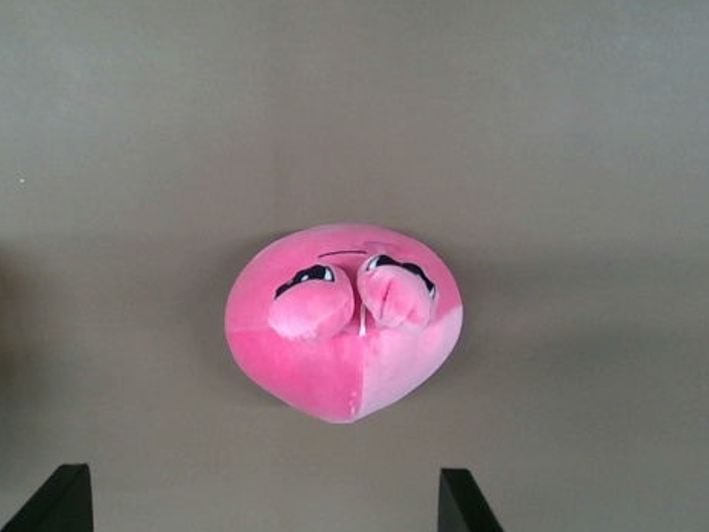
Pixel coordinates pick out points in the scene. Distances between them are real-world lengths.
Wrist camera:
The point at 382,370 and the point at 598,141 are 29 centimeters apart.
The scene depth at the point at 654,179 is 54 centimeters.
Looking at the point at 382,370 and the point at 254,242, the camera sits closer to the point at 382,370.
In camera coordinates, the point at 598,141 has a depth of 53 centimeters.
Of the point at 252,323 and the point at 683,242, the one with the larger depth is the point at 683,242.
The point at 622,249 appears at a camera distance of 55 centimeters.
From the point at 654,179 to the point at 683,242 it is 7 centimeters.
